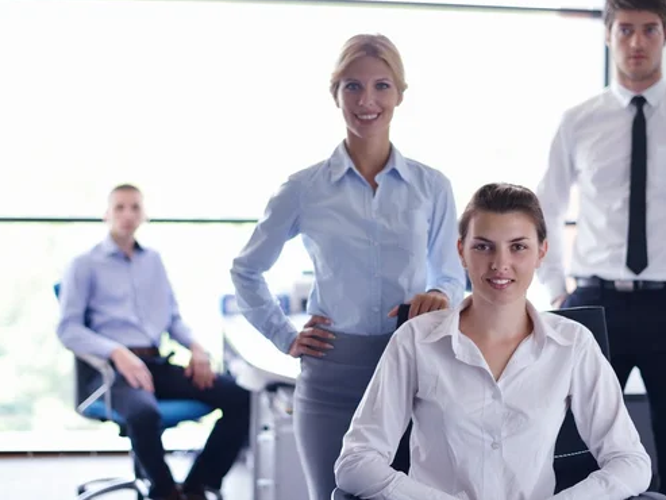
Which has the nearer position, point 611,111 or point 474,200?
point 474,200

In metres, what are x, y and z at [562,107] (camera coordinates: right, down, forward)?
(1.28, -0.79, 5.23)

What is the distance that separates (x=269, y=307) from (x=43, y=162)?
116 inches

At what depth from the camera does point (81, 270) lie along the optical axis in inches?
157

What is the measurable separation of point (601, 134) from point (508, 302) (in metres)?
0.94

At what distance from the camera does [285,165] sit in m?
5.01

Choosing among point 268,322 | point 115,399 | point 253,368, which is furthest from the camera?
point 115,399

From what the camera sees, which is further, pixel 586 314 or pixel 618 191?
pixel 618 191

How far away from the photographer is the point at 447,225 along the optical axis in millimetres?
2241

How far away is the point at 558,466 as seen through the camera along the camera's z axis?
206 cm

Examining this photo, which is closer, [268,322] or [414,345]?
[414,345]

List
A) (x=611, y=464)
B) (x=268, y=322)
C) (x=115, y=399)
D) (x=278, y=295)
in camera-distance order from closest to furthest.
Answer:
(x=611, y=464) → (x=268, y=322) → (x=115, y=399) → (x=278, y=295)

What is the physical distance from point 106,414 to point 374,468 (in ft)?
7.11

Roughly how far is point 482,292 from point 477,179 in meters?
3.31

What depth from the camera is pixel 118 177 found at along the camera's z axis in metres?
4.93

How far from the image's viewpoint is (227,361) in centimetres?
457

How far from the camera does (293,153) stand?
501cm

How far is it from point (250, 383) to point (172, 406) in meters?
0.72

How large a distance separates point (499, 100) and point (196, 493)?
2.66 meters

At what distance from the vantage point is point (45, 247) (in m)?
4.95

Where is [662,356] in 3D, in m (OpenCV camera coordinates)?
(0.86, 0.28, 2.45)

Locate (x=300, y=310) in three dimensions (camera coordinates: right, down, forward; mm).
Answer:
(-163, 302, 4759)

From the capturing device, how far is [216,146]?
4955 mm
